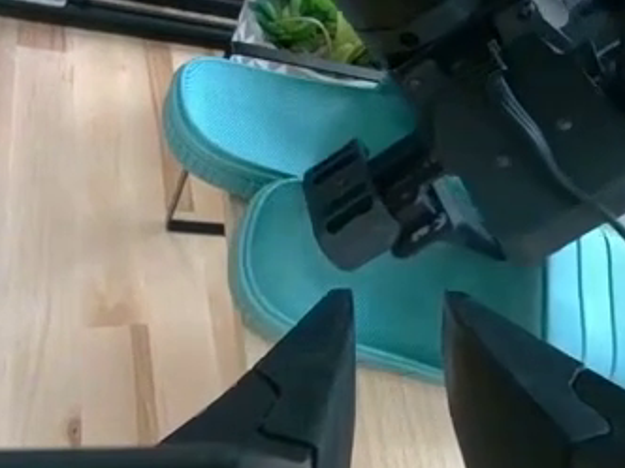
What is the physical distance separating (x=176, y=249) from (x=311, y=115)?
18.1 cm

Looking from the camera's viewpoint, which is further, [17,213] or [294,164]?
[17,213]

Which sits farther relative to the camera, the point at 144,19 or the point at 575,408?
the point at 144,19

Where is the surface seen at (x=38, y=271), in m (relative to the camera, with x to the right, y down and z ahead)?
(-0.181, 0.025, 0.421)

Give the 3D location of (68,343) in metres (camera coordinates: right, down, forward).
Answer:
(-0.154, 0.069, 0.402)

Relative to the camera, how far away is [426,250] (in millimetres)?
299

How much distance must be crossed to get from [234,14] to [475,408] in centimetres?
61.3

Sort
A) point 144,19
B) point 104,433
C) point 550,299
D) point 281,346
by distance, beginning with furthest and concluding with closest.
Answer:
point 144,19, point 104,433, point 550,299, point 281,346

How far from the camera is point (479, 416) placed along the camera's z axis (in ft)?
0.284

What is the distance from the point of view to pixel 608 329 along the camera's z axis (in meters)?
0.290

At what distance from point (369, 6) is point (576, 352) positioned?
0.184 metres

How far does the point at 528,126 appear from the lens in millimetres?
188

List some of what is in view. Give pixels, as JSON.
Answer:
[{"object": "inner teal slide", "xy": [322, 279]}]

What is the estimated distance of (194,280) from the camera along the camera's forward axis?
0.459m

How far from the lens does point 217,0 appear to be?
62.9 cm

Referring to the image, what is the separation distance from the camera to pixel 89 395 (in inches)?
15.25

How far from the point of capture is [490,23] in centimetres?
18.9

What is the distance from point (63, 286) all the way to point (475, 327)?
0.383 meters
